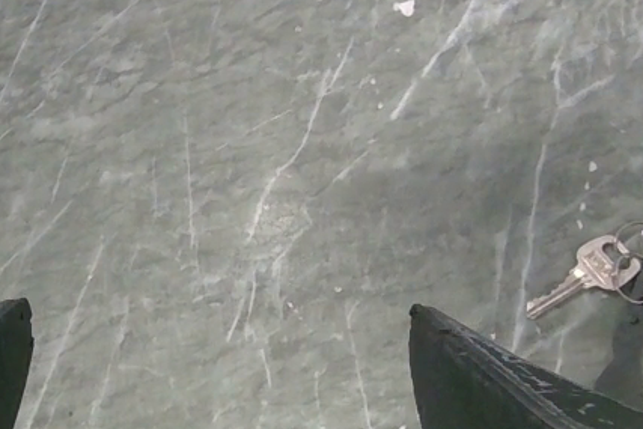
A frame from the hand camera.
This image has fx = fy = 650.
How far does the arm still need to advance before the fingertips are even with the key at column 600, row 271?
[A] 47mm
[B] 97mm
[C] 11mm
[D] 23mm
B
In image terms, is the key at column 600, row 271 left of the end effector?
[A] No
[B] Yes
A
